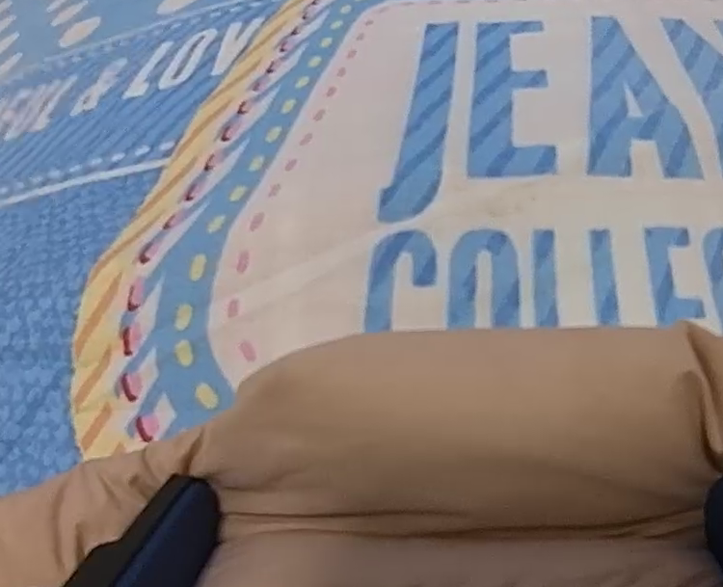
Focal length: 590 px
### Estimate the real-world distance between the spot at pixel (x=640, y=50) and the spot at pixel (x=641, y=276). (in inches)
4.3

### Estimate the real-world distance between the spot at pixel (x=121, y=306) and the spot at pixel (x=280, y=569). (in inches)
4.0

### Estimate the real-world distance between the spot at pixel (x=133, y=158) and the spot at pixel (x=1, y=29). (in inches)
13.6

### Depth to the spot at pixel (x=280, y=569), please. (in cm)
9.7

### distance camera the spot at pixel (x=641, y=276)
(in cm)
13.6

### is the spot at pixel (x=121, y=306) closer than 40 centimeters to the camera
yes

